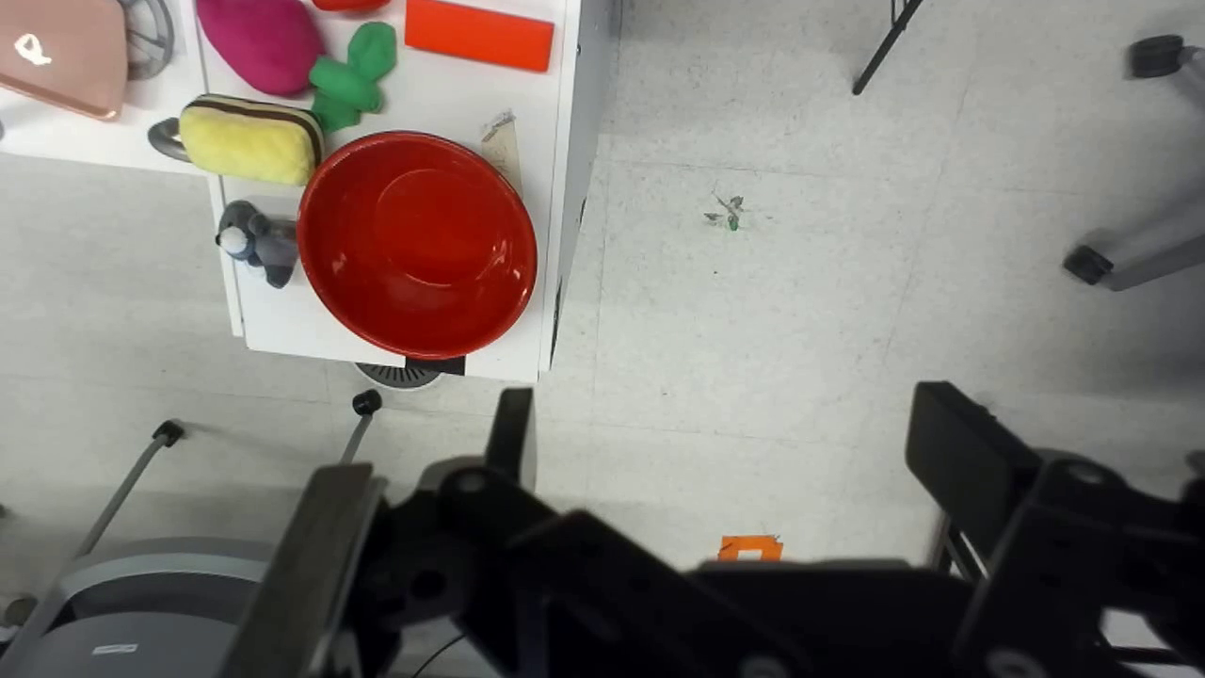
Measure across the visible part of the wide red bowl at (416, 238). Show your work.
Real size ≈ 15.5 cm
Edges: (306, 189), (527, 300)
Size in pixels = sqrt((527 - 306)^2 + (300 - 189)^2) = 247 px
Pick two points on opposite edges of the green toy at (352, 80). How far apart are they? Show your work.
Real size ≈ 7.1 cm
Edges: (312, 111), (396, 48)
Size in pixels = sqrt((396 - 312)^2 + (111 - 48)^2) = 105 px
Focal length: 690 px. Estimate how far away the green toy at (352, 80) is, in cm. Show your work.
Depth = focal length * real size / size in pixels = 690 * 7.1 / 105 = 46.7 cm
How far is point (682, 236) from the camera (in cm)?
134.3
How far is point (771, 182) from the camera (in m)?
1.283
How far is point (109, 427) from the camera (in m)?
1.683
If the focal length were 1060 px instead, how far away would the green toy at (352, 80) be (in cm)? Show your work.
Depth = focal length * real size / size in pixels = 1060 * 7.1 / 105 = 71.7 cm
